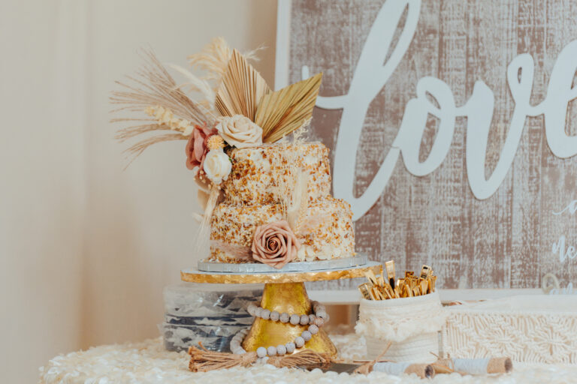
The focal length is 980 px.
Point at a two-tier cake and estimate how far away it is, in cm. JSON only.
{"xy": [245, 158], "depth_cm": 147.4}
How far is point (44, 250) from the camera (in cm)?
173.5
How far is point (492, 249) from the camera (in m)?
1.747
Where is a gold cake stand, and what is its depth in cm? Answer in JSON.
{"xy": [282, 301], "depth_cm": 148.1}
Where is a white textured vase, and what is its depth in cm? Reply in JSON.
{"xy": [402, 328], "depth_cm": 133.5}
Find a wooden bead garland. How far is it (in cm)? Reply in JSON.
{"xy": [282, 318], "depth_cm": 146.0}
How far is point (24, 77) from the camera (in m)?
1.690
